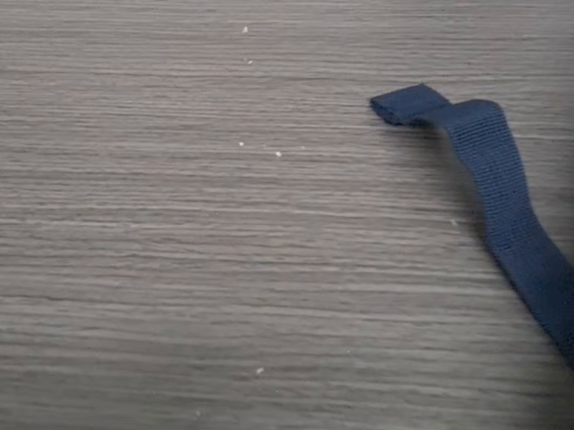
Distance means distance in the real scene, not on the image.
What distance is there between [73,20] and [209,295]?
0.504 ft

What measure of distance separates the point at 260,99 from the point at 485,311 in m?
0.109

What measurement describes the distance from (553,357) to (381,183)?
0.072 metres

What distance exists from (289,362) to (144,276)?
2.06 inches

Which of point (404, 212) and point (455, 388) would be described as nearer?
point (455, 388)

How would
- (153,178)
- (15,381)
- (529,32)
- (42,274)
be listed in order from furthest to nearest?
(529,32) > (153,178) > (42,274) > (15,381)

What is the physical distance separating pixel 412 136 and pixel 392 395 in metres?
0.101

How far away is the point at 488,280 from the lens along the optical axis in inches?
8.06

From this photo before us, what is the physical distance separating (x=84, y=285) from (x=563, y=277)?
0.510 ft

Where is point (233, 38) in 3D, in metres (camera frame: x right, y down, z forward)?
(-0.026, -0.078, 0.256)

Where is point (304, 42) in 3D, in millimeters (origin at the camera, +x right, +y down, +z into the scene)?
(6, -75, 261)

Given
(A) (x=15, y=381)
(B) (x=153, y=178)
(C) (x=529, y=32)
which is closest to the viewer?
(A) (x=15, y=381)

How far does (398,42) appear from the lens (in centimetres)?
27.1

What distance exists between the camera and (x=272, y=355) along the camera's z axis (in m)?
0.174

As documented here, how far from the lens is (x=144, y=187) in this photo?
199 mm

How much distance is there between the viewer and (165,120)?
22.0cm

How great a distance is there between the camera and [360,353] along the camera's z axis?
0.181 metres

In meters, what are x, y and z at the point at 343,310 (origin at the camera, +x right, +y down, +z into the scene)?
(0.016, 0.028, 0.187)

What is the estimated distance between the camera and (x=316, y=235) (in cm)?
20.1

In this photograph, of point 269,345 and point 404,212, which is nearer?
point 269,345

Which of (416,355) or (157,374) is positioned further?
(416,355)

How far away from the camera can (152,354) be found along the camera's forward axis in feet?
0.543

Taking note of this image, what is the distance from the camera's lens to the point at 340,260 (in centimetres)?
19.7
